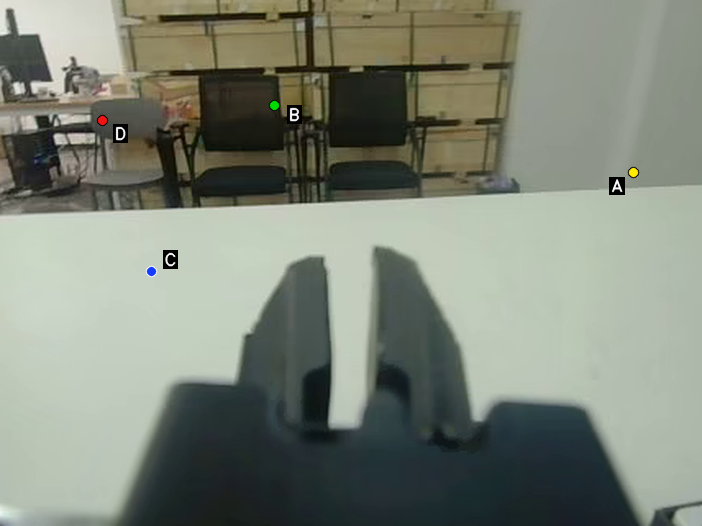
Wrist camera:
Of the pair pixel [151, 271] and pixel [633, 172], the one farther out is pixel [633, 172].
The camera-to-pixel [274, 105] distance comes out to 2.42m.
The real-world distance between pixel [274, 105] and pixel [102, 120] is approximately 0.79m.
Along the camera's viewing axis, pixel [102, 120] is 2.26m out.
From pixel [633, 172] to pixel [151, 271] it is 2.78m.
